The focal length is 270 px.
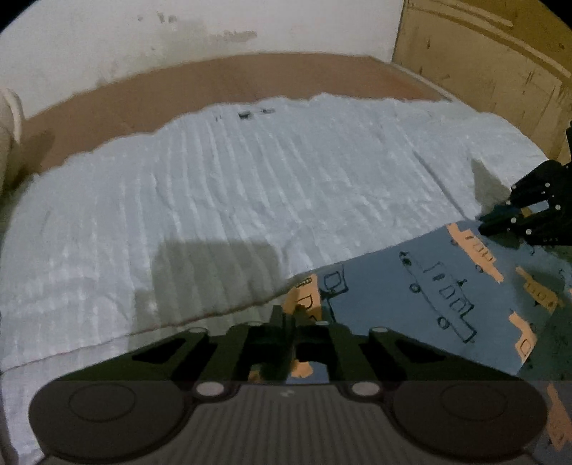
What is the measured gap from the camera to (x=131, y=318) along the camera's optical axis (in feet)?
0.564

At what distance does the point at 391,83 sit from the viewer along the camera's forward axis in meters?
0.744

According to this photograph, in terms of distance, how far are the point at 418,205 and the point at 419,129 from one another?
7.49 inches

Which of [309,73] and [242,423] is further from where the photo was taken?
[309,73]

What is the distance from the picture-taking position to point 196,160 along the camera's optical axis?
286mm

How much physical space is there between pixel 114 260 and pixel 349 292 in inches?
7.92

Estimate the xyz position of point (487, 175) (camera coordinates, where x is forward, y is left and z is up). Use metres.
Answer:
(0.318, -0.310, 0.113)

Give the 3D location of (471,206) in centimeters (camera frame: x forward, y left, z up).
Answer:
(27.5, -23.2, 5.2)

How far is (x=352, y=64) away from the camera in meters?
0.855

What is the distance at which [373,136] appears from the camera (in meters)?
0.341

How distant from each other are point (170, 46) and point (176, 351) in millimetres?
1155

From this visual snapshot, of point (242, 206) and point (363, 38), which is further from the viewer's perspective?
point (363, 38)

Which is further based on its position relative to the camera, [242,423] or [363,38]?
[363,38]

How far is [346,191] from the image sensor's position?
268 mm

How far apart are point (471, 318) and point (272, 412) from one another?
0.200 metres

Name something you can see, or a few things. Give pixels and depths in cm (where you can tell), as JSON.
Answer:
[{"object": "pants", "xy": [422, 286], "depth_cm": 20.1}, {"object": "pale blue ribbed bedspread", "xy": [250, 200], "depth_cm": 25.1}, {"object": "stained white wall", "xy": [214, 28], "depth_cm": 75.7}, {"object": "wooden panel", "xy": [482, 64]}]

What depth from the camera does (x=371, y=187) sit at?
10.88 inches

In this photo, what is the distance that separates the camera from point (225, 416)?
47 mm
